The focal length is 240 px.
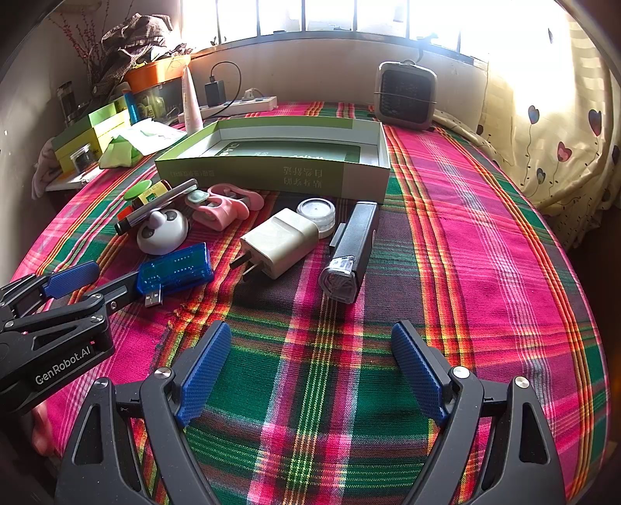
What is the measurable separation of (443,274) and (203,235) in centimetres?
17.9

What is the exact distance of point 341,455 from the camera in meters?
0.078

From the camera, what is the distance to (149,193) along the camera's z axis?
0.170 m

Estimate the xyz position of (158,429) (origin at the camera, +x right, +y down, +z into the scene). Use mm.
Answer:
(-41, 45, 43)

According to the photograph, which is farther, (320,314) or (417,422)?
(320,314)

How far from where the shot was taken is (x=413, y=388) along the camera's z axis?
81mm

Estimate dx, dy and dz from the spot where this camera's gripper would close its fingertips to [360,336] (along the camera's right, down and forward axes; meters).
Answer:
(0.026, 0.003, -0.010)

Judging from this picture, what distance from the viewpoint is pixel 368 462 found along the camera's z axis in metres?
0.074

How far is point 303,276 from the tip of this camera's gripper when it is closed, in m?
0.033

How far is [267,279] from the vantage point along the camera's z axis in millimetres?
145

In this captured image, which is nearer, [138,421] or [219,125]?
[138,421]

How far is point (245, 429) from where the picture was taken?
8.6cm

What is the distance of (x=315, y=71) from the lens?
504 millimetres

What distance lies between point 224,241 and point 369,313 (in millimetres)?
113

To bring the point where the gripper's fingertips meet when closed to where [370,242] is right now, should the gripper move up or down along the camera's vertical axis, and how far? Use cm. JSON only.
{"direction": "up", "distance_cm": 4.7}

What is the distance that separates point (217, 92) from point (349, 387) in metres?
0.637

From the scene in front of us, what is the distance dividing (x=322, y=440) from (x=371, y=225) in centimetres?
12.0

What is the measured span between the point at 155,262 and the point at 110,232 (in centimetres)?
12.1

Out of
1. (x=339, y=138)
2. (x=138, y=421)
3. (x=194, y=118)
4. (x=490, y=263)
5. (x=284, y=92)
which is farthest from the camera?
(x=284, y=92)

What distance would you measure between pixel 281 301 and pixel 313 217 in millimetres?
60

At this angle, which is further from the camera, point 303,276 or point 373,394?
point 303,276

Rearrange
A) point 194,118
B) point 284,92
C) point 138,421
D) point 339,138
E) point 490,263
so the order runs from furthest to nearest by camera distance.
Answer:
point 284,92, point 194,118, point 339,138, point 490,263, point 138,421

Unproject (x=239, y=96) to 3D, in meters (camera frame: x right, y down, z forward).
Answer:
(-0.216, -0.512, 0.593)

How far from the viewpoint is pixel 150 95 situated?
1.541ft

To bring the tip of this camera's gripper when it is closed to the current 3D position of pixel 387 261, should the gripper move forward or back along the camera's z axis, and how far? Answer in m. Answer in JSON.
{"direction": "forward", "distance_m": 0.025}

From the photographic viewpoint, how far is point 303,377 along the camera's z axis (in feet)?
0.345

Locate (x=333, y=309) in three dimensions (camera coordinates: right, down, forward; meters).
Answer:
(0.014, 0.027, 0.131)
